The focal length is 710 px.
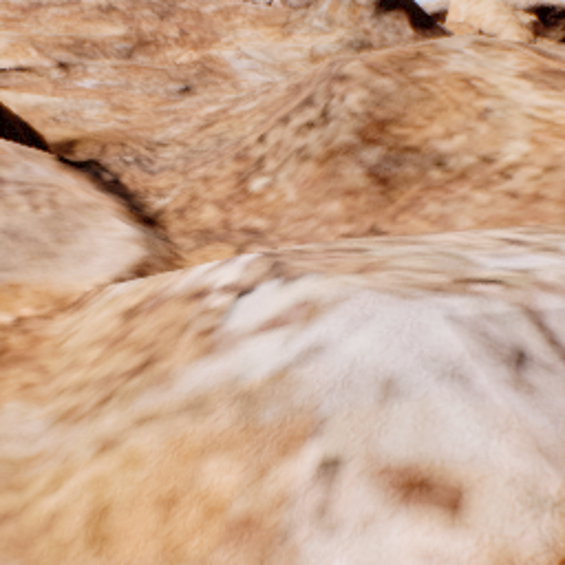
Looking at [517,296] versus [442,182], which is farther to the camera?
[442,182]

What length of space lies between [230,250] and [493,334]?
3.43 metres

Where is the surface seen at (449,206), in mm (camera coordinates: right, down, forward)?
(1351, -636, 6007)

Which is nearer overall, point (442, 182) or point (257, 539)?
point (257, 539)

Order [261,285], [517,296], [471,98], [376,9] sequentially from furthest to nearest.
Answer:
[376,9], [471,98], [261,285], [517,296]

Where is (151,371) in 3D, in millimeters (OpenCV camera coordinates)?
(-625, 418, 3283)

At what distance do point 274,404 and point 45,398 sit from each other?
1.47 m

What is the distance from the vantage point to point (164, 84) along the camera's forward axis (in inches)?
667

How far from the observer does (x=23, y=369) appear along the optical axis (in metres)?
3.88

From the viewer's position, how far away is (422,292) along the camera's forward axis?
316cm

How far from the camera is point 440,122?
6.83 meters

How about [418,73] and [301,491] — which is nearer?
[301,491]

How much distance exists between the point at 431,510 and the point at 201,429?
36.5 inches

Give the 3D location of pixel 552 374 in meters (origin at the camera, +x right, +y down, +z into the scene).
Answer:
(1.07, 0.36, 2.98)

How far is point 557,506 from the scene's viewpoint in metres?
2.47

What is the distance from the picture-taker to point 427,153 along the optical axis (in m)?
6.60

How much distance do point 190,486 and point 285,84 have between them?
8.59 metres

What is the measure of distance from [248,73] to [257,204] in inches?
530

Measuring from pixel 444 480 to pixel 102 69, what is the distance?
54.5 ft

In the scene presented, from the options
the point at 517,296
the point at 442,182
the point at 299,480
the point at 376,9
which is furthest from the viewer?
the point at 376,9

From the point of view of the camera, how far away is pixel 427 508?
2497 mm

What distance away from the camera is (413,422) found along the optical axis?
105 inches

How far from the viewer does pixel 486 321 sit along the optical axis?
2987mm
